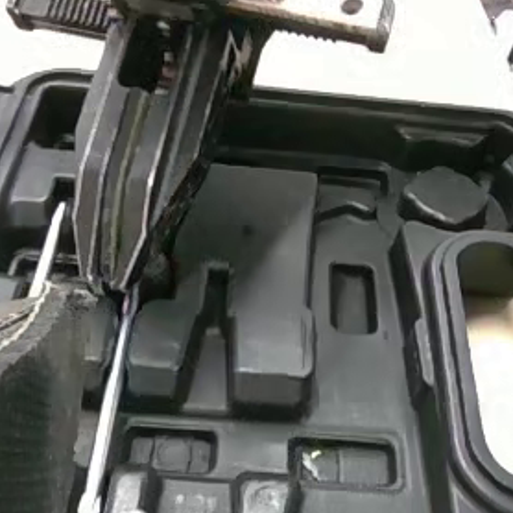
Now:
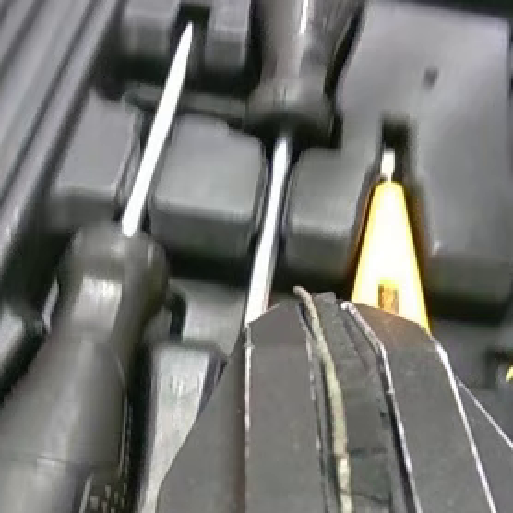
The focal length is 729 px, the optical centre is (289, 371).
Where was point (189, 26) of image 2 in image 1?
[60, 205]
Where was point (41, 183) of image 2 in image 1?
out of view
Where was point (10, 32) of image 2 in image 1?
out of view
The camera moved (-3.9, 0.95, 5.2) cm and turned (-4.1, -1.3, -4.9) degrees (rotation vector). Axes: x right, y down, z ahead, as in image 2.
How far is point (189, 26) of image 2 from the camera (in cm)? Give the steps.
Same point in image 1: (60, 205)
Lens distortion: small
Without the rotation = (60, 205) rotated by (4.1, 1.3, 4.9) degrees = (91, 132)
Disparity in y = 132 - 26 = 106 px
Pixels from centre = 132 - 371 = -239 px
Depth = (focal length * move down - pixels from centre * move ahead) / disparity = (729 * 0.95 - (-239) * 5.2) / 106 = (692.55 - (-1242.8)) / 106 = 1935.35 / 106 = 18.3 cm
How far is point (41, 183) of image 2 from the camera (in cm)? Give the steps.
Same point in image 1: out of view, so can't triangulate
Depth by eye ~ 14.3 cm
